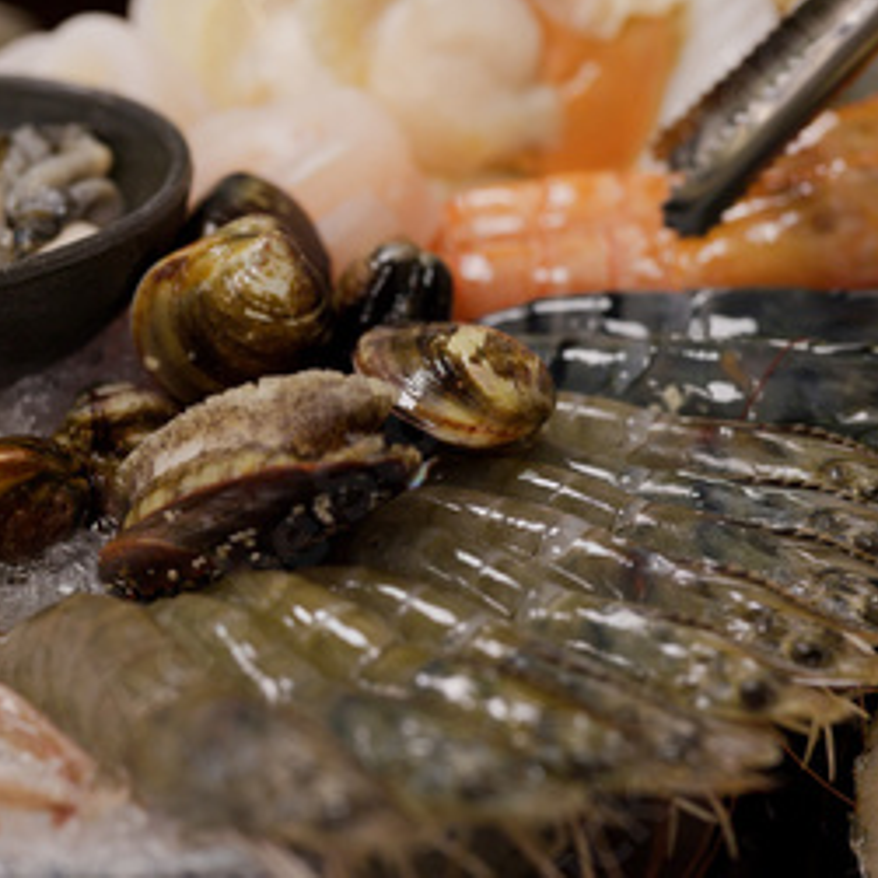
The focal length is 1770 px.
<question>Along the camera's depth axis, how much farther is the orange cooked shrimp at pixel (767, 229) than the mussel shell at pixel (253, 480)?</question>
<answer>120 mm.</answer>
<question>From the camera, how far is the surface at (718, 379)?</question>
<answer>350 mm.</answer>
<question>How far is the surface at (264, 550) from me, looking through this camera?</question>
<answer>291 mm.</answer>
<question>Give the 3D distance separating the mussel shell at pixel (253, 480) and the orange cooked shrimp at pixel (767, 229).</question>
<answer>169 mm.</answer>
<question>Range to the surface at (155, 306)?</question>
<answer>319 mm.</answer>
<question>Give me the depth of the surface at (729, 606).</question>
<answer>286 mm.</answer>
<question>If you stretched a string from the surface at (729, 606) straight to the surface at (264, 550), how long would it be?</question>
<answer>76 mm.</answer>
